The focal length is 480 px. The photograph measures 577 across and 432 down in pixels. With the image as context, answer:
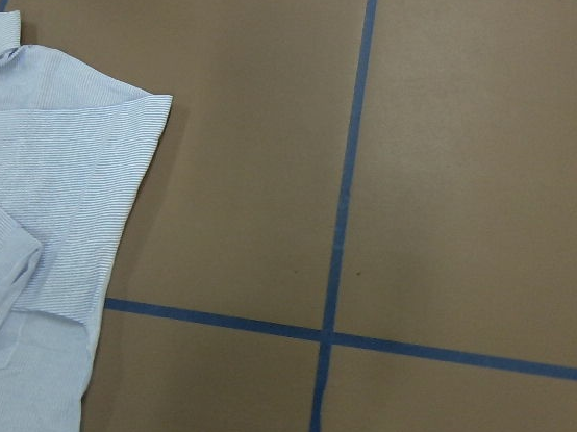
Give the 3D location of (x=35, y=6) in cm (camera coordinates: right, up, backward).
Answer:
(-27.5, 22.8, -52.1)

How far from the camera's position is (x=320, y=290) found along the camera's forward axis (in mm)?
419

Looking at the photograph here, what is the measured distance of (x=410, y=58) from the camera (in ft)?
1.531

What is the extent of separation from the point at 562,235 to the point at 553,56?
6.95 inches

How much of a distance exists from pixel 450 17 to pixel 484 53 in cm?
5.2

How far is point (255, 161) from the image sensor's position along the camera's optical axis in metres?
0.454

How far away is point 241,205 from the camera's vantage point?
44.4cm

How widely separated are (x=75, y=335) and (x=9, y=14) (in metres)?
0.349

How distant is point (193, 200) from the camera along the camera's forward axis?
45.0 centimetres

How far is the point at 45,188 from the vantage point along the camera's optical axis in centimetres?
46.3

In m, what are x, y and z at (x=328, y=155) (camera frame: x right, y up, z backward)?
(0.038, 0.057, -0.449)

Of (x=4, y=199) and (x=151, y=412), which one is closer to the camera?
(x=151, y=412)

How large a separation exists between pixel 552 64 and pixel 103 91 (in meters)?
0.442

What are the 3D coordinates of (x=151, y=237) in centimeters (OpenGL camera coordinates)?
(-12.6, -2.0, -44.5)

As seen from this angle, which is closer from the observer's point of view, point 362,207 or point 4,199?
point 362,207

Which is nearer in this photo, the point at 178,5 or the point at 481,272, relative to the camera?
the point at 481,272

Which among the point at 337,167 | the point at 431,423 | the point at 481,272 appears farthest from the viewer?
the point at 337,167

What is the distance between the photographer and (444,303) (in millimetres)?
408

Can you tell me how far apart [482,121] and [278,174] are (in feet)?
0.647

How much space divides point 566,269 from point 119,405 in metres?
0.394

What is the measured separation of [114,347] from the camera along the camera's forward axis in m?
0.422

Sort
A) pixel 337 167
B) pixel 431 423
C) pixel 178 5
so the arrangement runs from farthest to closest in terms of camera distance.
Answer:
pixel 178 5
pixel 337 167
pixel 431 423

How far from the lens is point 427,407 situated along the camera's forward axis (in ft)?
1.275
